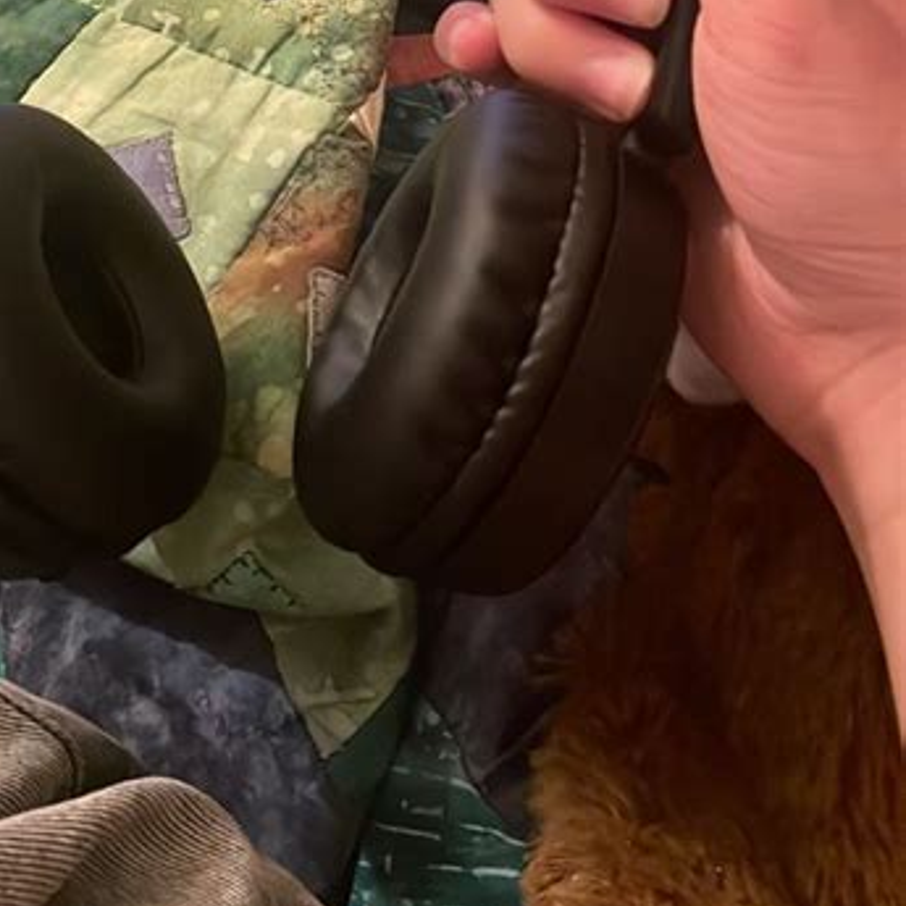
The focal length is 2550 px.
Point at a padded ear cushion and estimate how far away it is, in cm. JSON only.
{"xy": [492, 347], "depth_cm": 43.0}
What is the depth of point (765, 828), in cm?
45.0
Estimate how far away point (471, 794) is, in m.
0.52
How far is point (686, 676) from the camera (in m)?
0.47
